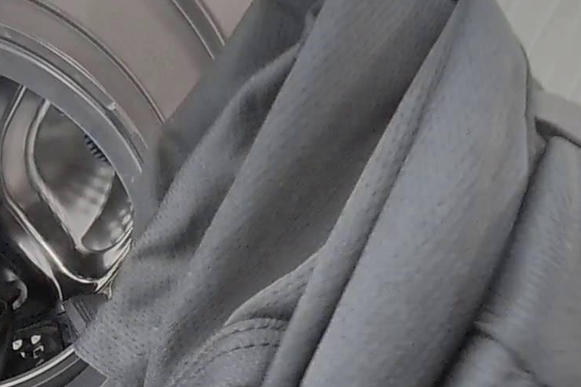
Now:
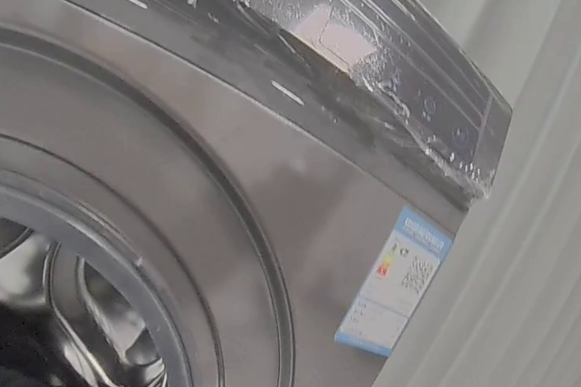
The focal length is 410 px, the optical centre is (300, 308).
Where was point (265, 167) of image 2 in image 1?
[243, 4]
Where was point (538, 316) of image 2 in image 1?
hidden
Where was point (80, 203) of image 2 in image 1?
[48, 44]
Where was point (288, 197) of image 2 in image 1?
hidden
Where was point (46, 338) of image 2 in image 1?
out of view
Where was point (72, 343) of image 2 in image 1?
[26, 232]
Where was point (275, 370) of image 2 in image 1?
hidden
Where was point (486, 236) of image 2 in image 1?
hidden
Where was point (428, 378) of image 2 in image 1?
hidden
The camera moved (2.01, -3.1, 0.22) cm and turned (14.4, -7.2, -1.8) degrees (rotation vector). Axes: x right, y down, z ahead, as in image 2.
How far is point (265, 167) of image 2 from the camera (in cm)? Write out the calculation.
In image 1: (243, 4)
Lens distortion: too large to triangulate
Depth ≈ 22.6 cm
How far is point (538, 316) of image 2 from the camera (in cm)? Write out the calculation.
In image 1: hidden, so can't triangulate
Depth ≈ 134.9 cm
